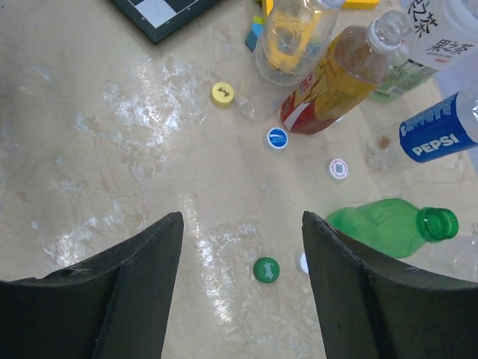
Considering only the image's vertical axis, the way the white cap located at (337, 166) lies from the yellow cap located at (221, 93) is down.
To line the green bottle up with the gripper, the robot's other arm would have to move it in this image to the left.
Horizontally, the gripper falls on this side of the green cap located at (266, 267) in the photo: left
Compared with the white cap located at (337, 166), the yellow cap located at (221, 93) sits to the left in the photo.
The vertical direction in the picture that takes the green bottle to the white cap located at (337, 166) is up.
